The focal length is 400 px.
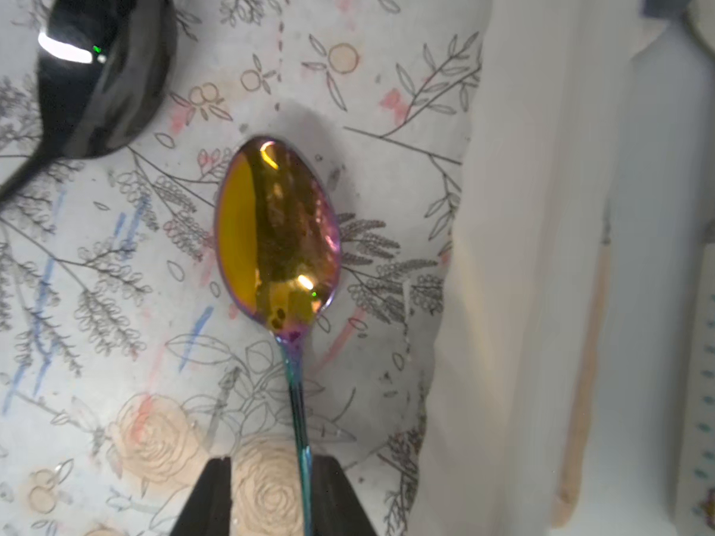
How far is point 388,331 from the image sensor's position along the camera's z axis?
0.126 metres

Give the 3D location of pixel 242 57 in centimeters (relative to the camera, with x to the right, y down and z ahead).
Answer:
(-3.4, -5.8, 11.1)

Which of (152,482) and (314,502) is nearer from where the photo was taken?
(314,502)

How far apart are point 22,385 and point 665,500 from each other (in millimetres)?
197

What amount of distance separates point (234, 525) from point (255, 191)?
0.326 feet

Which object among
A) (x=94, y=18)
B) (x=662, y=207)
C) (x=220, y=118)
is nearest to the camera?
(x=94, y=18)

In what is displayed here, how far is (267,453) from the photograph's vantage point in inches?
4.86

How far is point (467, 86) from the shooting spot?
0.123 metres

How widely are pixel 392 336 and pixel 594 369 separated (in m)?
0.056

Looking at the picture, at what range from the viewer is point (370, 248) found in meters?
0.123

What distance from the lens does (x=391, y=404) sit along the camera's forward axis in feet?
0.422

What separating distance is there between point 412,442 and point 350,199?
0.072m

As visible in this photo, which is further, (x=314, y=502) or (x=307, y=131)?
(x=307, y=131)

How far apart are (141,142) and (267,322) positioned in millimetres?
63

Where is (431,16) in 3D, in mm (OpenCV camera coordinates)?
(20, -67, 119)

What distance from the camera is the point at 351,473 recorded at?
5.07 inches

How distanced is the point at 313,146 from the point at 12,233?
96 millimetres

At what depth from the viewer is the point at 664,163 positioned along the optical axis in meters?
0.131

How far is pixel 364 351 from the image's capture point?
126 mm

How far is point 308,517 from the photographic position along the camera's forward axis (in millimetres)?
126

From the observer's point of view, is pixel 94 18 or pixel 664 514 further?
pixel 664 514

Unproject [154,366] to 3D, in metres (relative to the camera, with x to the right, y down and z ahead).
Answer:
(-0.063, 0.029, 0.115)

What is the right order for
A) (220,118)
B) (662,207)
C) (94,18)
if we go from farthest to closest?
(662,207) → (220,118) → (94,18)
